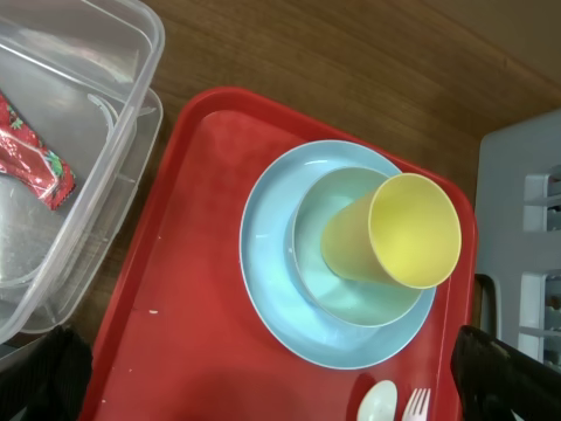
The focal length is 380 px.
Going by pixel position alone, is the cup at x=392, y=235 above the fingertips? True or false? True
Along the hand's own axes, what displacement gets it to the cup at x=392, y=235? Right 8.2 centimetres, down 5.7 centimetres, forward 15.5 centimetres
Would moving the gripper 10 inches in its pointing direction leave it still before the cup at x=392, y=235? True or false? False
